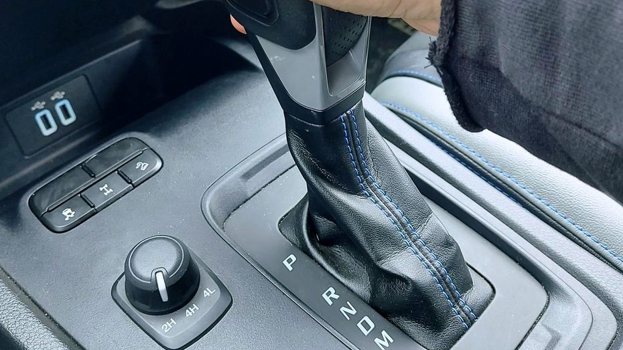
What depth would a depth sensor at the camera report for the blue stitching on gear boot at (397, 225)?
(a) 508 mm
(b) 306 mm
(a)
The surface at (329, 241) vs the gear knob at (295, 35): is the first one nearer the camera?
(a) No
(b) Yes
(a)
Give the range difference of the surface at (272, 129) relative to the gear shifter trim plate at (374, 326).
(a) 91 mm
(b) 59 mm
(a)
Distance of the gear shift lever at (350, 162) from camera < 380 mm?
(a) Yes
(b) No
(b)
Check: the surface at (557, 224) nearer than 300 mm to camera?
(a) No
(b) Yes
(a)
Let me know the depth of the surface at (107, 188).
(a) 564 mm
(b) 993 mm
(a)
